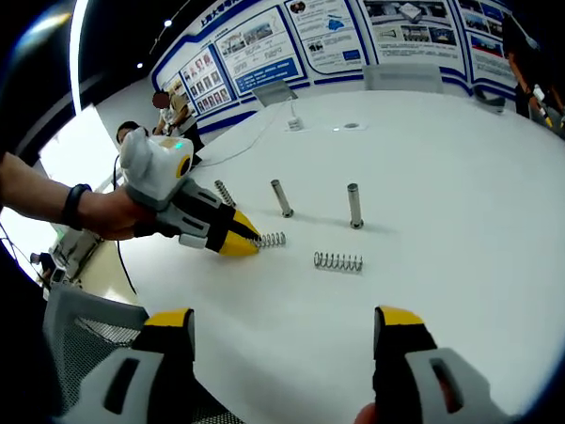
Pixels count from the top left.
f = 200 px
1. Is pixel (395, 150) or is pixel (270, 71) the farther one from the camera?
pixel (270, 71)
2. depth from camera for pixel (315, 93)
about 203.0 centimetres
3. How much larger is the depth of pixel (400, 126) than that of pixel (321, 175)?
about 6.4 centimetres
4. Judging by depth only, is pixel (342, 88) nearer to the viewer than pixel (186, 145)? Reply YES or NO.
NO
